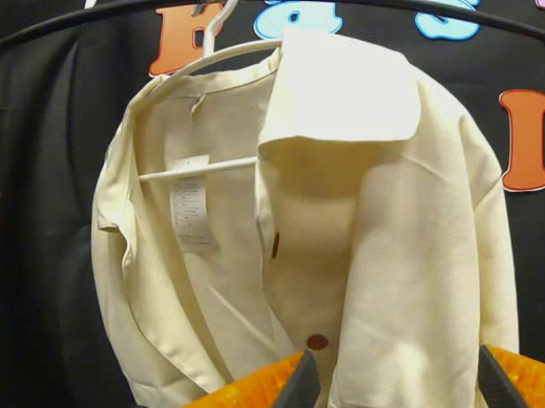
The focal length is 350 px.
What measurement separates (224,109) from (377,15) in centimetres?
75.7

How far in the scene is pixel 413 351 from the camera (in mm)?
168

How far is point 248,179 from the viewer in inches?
9.67

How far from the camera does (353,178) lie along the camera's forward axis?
180 mm

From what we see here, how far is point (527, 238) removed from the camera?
0.737 metres

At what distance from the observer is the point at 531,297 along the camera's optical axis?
2.469 feet

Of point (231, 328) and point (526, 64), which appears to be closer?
point (231, 328)

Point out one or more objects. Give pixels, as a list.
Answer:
- white hanger [233,54]

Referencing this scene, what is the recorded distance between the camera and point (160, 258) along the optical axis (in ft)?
1.008

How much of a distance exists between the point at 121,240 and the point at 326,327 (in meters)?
0.211

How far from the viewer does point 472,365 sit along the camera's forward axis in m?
0.149

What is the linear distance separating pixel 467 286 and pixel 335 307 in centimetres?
9.6

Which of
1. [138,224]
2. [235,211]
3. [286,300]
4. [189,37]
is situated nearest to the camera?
[286,300]

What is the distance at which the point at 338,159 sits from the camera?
0.178 metres

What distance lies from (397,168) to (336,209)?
0.045 meters

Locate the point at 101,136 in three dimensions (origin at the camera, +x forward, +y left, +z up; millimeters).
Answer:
(972, 577, 228)

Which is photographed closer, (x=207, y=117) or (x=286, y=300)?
(x=286, y=300)

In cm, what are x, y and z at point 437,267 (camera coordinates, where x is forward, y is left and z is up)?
(15.9, -8.5, -4.0)
